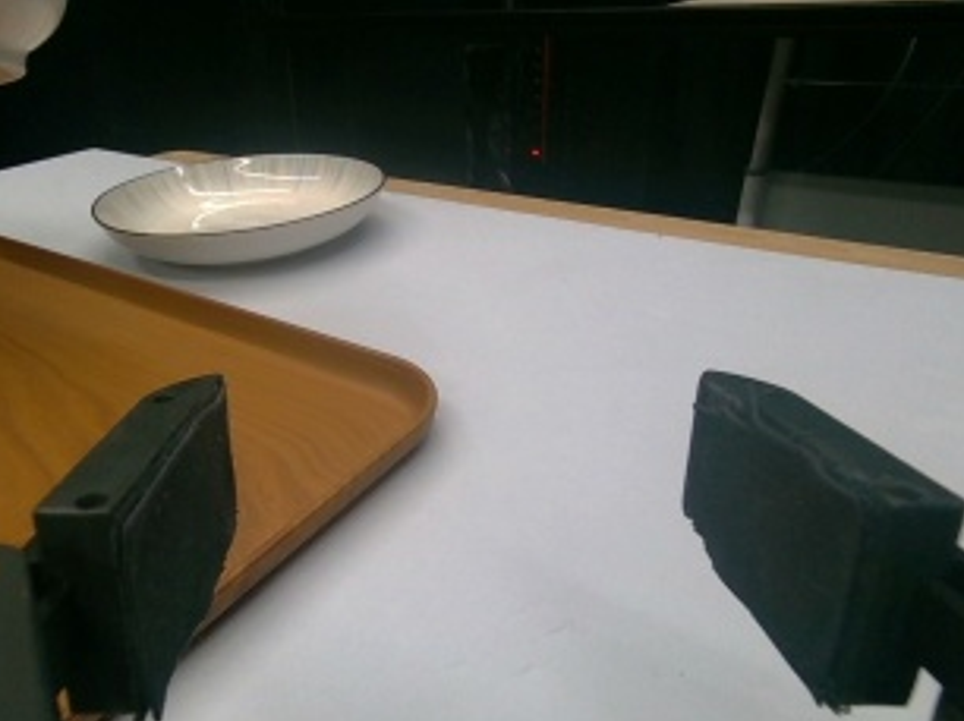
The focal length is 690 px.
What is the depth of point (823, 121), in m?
1.515
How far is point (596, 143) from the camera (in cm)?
168.1
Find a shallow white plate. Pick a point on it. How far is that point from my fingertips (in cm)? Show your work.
Where the fingertips would meet: pixel (456, 414), depth ≈ 11.2 cm
Shallow white plate: pixel (241, 203), depth ≈ 48.7 cm
Ahead = object depth - fingertip depth = 48.7 - 11.2 = 37.5 cm
Right of the fingertips ≈ -12.3 cm
Down from the fingertips ≈ -12.8 cm
Straight-line distance = √(ahead² + right² + down²) = √(37.5² + (-12.3)² + (-12.8)²) = 41.5 cm
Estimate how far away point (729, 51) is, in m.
1.436
